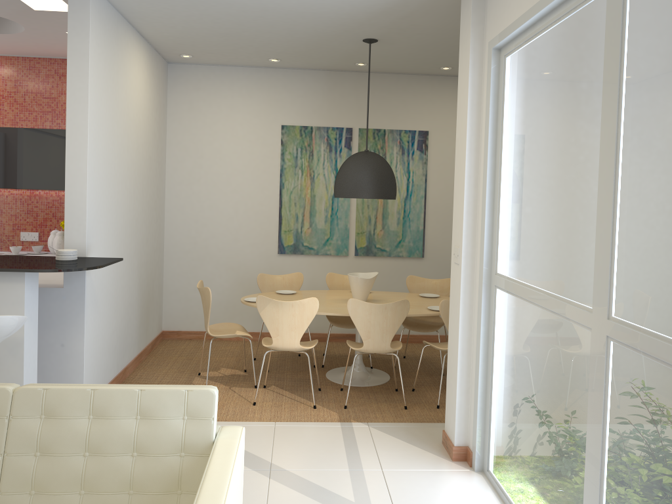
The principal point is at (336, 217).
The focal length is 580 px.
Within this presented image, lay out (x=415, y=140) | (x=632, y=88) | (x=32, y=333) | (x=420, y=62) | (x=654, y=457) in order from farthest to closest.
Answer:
(x=415, y=140)
(x=420, y=62)
(x=32, y=333)
(x=632, y=88)
(x=654, y=457)

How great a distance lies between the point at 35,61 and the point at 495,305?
5.78m

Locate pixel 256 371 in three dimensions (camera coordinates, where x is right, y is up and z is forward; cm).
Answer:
(-78, -149, 565)

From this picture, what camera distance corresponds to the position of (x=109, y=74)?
15.2 ft

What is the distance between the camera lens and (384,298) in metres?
5.73

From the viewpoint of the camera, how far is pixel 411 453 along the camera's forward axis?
3901 millimetres

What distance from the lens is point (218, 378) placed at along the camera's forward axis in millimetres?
5375

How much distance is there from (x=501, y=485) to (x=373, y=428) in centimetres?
114

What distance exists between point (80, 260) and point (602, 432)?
133 inches

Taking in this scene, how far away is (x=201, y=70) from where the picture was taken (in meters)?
6.69

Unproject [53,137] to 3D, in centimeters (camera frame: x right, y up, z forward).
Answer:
(-305, 87, 627)

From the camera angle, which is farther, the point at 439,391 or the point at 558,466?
the point at 439,391

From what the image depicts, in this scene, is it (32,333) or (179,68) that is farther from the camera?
(179,68)

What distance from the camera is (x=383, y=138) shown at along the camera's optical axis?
22.4 ft

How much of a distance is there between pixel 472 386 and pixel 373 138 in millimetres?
3699

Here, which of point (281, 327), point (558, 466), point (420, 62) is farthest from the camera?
point (420, 62)

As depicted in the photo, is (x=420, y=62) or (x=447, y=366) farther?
(x=420, y=62)

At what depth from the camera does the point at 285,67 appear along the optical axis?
675 cm

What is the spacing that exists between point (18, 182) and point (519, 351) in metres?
5.51

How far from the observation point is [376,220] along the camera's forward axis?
6.86 m

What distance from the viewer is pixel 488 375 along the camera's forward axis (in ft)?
11.9

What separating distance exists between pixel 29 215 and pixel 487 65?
543 cm

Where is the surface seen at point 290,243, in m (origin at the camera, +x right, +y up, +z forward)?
(-0.53, -0.31, 6.80)
